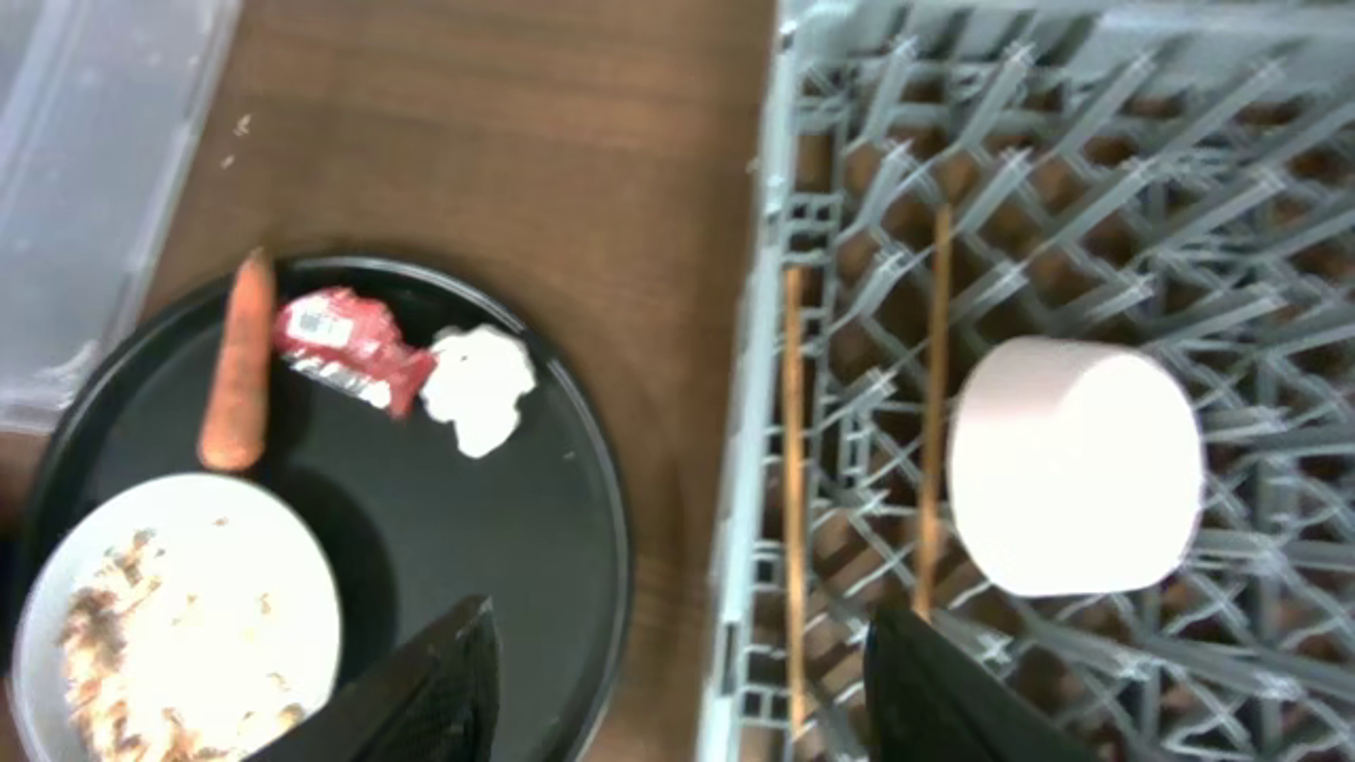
Can you estimate how far the white tissue at pixel (x=481, y=377) is from the stick at pixel (x=938, y=327) in cm? No need to be exact.

25 centimeters.

Would you mind estimating how wide the white tissue is in cm? No need to be exact.

5 centimeters.

